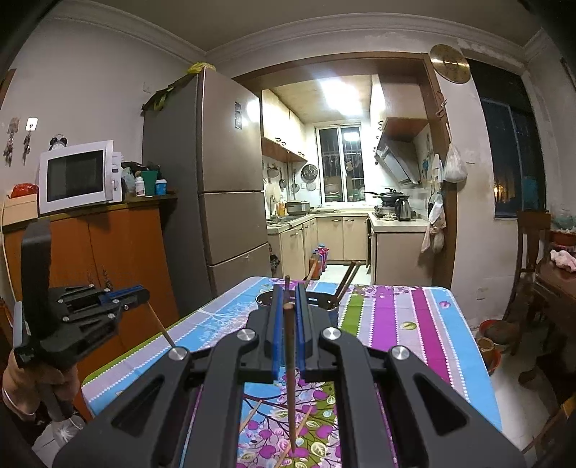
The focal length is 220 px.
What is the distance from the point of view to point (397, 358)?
0.063 meters

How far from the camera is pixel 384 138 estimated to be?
201.3 cm

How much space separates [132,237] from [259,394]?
0.884 m

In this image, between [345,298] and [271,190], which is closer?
[345,298]

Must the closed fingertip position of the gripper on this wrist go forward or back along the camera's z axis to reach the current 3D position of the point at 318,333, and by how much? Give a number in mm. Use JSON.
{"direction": "back", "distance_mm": 46}

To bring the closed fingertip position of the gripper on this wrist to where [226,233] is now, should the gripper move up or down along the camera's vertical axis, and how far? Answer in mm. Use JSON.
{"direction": "up", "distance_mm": 61}

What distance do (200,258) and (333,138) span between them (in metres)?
3.248

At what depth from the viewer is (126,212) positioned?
2.587 feet

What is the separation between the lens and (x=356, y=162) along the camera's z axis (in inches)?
135.90

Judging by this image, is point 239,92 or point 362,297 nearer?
point 362,297

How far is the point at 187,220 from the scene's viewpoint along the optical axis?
103.6 cm

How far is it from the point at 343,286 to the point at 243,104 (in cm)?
128.9

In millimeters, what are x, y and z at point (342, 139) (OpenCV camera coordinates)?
(906, -1675, 3428)

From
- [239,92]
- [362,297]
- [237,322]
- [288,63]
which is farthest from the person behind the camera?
[288,63]

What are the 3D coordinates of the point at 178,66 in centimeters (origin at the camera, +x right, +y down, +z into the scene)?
(-95.1, -146.6, 126.5)

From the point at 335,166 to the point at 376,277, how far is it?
2.394 m

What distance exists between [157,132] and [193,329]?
1.178 metres

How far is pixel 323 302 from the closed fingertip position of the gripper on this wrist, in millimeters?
296

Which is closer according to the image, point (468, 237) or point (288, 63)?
point (468, 237)

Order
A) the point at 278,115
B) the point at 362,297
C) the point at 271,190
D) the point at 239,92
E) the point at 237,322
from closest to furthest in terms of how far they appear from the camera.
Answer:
the point at 237,322 < the point at 362,297 < the point at 239,92 < the point at 278,115 < the point at 271,190

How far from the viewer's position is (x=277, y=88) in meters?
2.108

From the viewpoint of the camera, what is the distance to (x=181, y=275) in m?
1.129

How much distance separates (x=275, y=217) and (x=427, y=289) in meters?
2.511

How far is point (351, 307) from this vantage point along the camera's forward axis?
1.973 feet

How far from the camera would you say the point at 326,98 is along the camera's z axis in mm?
2461

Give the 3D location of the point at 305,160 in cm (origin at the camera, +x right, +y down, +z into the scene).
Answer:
(25.5, -125.5, 342.8)

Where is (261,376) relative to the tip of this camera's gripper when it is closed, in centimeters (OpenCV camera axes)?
(-1.1, 1.1, -6.4)
